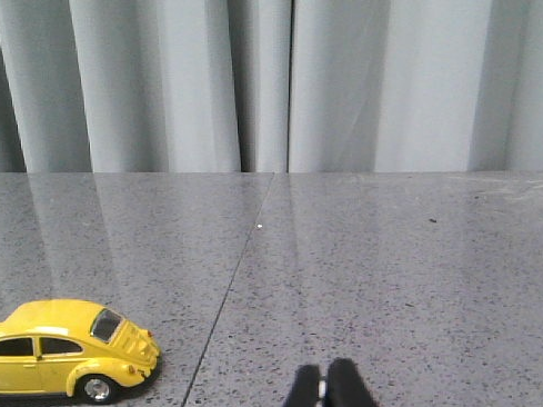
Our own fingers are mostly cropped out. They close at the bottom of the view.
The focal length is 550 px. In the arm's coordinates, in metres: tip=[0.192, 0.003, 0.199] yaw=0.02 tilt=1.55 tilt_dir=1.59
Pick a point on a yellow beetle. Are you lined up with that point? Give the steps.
Yellow beetle: pixel (60, 350)
Spot straight below the gripper: below the picture
Gap right in the picture ≈ -0.132 m
Gap up in the picture ≈ 0.130 m
Picture right, in the arm's axes = (cos(yaw), sin(yaw)) = (cos(0.02), sin(0.02)) = (1.000, 0.020)
Picture up, in the arm's axes = (-sin(yaw), cos(yaw)) = (-0.020, 1.000)
Move = gap right · picture right + gap up · picture up = -0.132 · (1.000, 0.020) + 0.130 · (-0.020, 1.000) = (-0.135, 0.127) m
Goal = tip + move = (0.192, 0.003) + (-0.135, 0.127) = (0.057, 0.130) m
Length of the move = √((-0.135)² + 0.127²) = 0.185 m
Lined up (within 0.02 m)? 0.185 ≥ 0.02, so no
